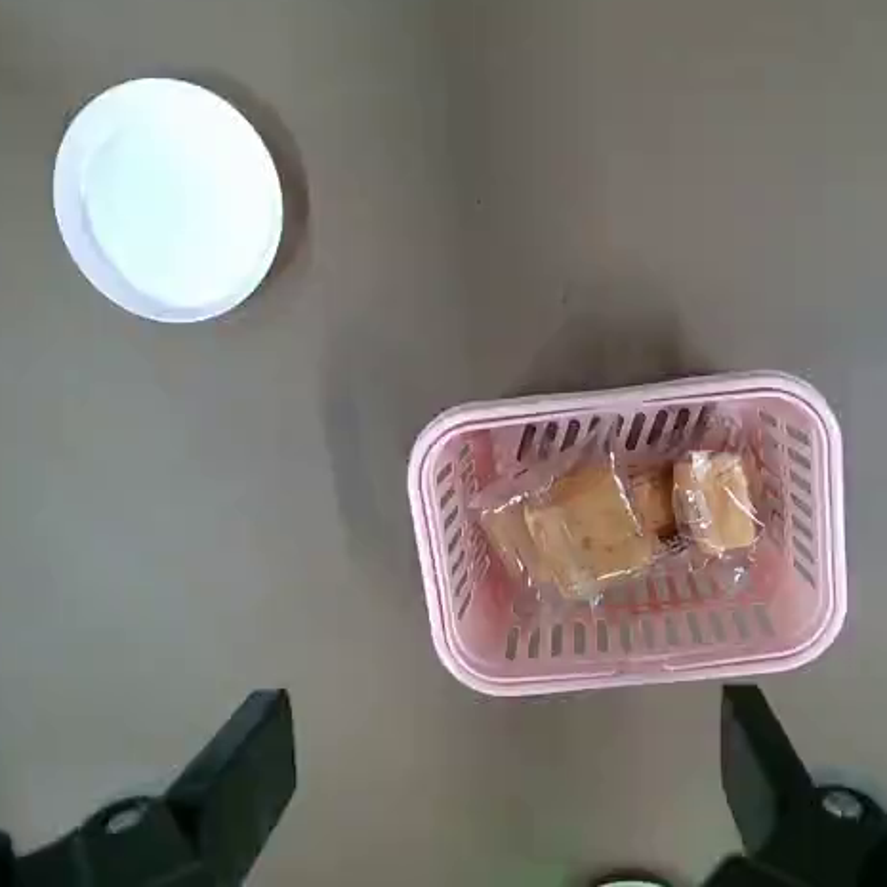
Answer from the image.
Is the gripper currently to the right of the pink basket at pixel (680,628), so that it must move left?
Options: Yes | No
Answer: No
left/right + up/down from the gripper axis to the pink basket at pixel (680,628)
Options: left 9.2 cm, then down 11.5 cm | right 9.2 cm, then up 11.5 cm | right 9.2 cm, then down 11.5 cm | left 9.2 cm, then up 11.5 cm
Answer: right 9.2 cm, then down 11.5 cm
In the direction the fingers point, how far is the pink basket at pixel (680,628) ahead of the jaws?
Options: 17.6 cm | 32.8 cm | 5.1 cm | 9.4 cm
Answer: 32.8 cm
